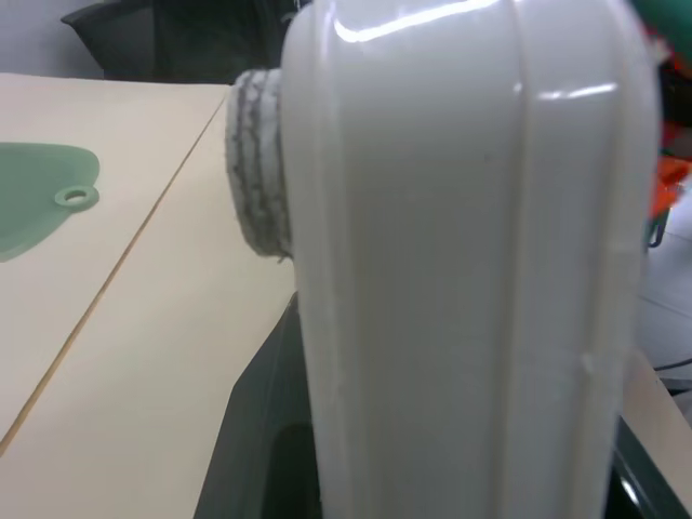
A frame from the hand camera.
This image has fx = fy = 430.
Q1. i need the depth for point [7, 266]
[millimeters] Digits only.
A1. 329

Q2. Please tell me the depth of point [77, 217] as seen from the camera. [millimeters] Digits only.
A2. 377

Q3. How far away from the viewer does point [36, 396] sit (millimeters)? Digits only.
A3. 251

